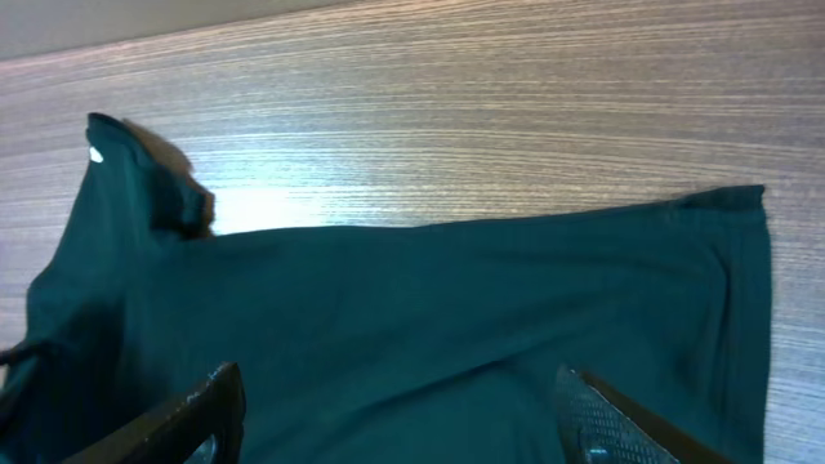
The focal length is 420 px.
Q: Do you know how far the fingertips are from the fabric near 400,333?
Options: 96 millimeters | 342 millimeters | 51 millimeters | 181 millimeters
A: 181 millimeters
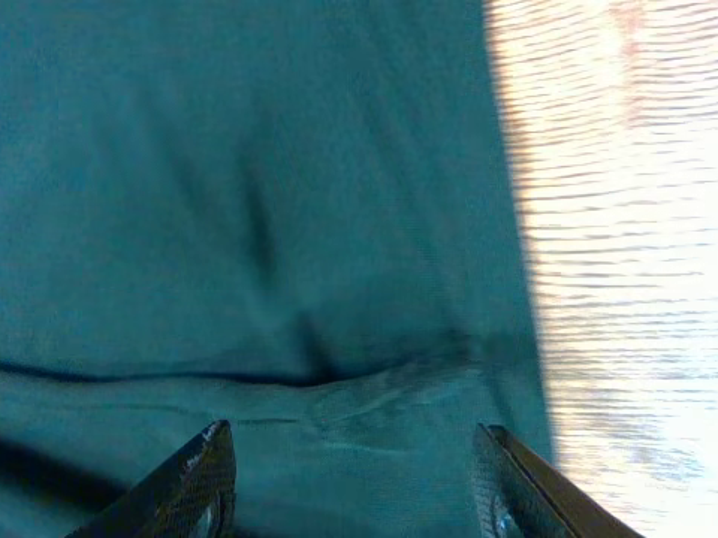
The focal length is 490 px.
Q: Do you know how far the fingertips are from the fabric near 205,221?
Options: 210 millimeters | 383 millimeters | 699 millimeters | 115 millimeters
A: 115 millimeters
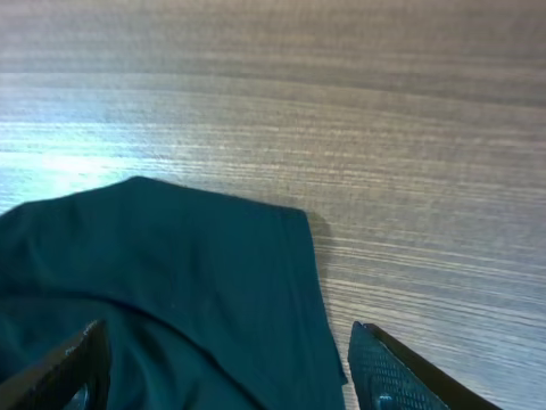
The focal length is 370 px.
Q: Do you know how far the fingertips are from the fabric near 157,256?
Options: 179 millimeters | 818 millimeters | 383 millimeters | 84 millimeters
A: 179 millimeters
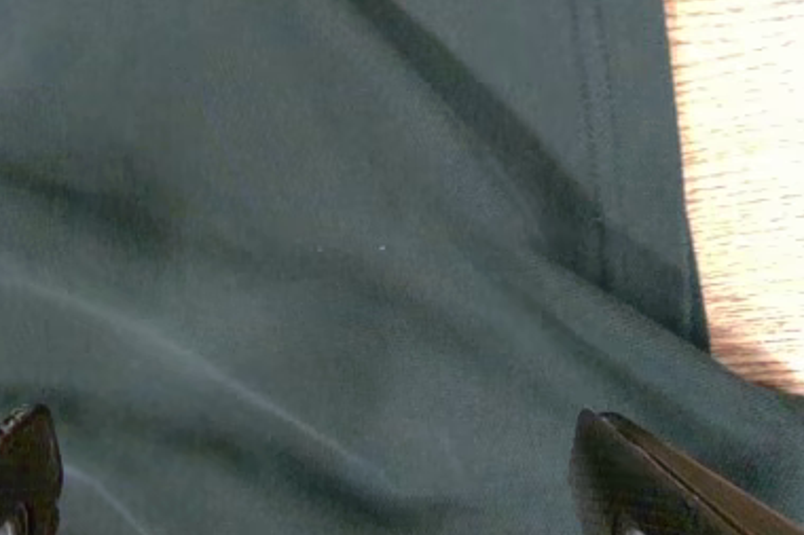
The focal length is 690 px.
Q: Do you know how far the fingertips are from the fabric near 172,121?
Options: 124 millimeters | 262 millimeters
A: 124 millimeters
